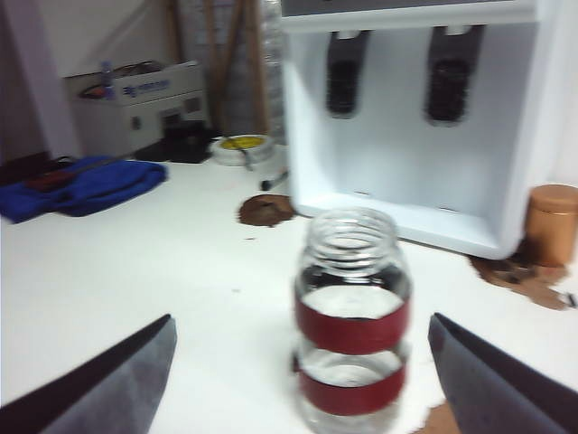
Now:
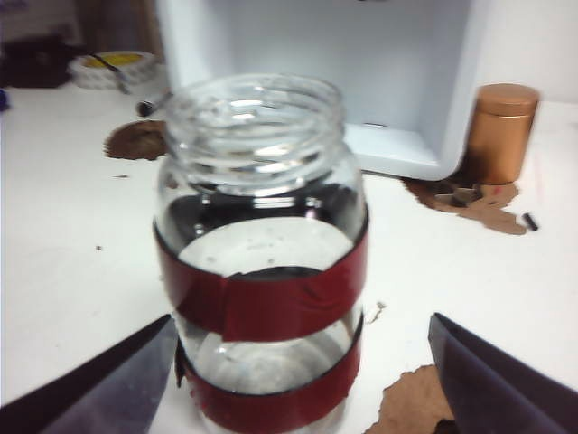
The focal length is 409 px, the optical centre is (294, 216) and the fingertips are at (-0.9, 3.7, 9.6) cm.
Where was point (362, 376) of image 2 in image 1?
[410, 394]
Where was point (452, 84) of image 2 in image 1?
[507, 187]
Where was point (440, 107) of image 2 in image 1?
[499, 202]
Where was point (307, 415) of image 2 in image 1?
[368, 406]
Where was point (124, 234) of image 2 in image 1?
[253, 282]
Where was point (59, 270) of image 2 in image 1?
[211, 303]
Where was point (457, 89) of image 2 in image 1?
[509, 191]
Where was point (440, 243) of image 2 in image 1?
[490, 310]
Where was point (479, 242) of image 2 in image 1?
[523, 313]
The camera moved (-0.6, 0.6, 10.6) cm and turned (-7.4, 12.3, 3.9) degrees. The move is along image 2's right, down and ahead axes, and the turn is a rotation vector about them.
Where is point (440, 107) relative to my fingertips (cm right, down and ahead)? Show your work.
Same point in image 1: (499, 202)
Lens distortion: small
With the camera's turn undone = (499, 202) rotated by (7.4, -12.3, -3.9) degrees = (397, 141)
Shift in x = 397 - 440 = -43 px
Pixels from centre = 397 - 294 = 103 px
Depth = (focal length * move right - pixels from centre * move ahead) / shift = (409 * (-0.6) - 103 * 10.6) / (-43) = (-245.4 - 1091.8) / (-43) = -1337.2 / (-43) = 31.1 cm
Right of the camera = (x - centre x) * depth / focal length = (440 - 294) * 31.1 / 409 = 11.1 cm
Down from the camera = (y - centre y) * depth / focal length = (107 - 216) * 31.1 / 409 = -8.3 cm
Offset = (right, down, depth) - fingertips = (11.1, -8.3, 31.1) - (-0.9, 3.7, 9.6) = (12.0, -12.0, 21.5) cm
Is that point where the fingertips would close? no
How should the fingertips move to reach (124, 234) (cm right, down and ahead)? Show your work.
Same point in image 1: (253, 282)
Lens distortion: small
With the camera's turn undone = (253, 282) rotated by (7.4, -12.3, -3.9) degrees = (165, 236)
Shift in x = 165 - 124 = 41 px
Pixels from centre = 165 - 294 = -129 px
Depth = (focal length * move right - pixels from centre * move ahead) / shift = (409 * (-0.6) - (-129) * 10.6) / 41 = (-245.4 - (-1367.4)) / 41 = 1122 / 41 = 27.4 cm
Right of the camera = (x - centre x) * depth / focal length = (124 - 294) * 27.4 / 409 = -11.4 cm
Down from the camera = (y - centre y) * depth / focal length = (234 - 216) * 27.4 / 409 = 1.2 cm
Offset = (right, down, depth) - fingertips = (-11.4, 1.2, 27.4) - (-0.9, 3.7, 9.6) = (-10.5, -2.5, 17.8) cm
Is that point where the fingertips would close? no
